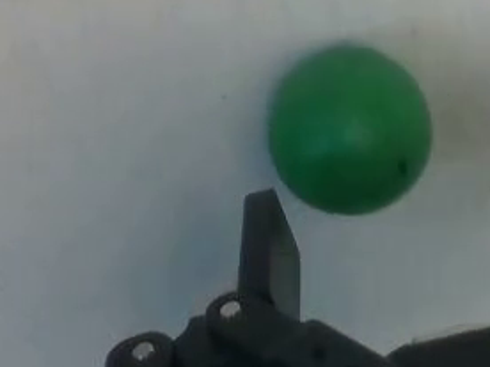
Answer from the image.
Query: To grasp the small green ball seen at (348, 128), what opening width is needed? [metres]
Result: 0.041 metres.
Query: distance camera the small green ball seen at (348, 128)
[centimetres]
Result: 26.1 centimetres.
